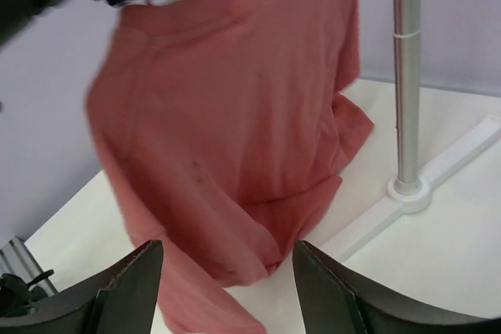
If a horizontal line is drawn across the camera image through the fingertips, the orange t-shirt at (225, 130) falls above it.
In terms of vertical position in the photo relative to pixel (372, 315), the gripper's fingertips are further up.
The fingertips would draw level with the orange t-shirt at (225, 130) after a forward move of 18.3 centimetres.
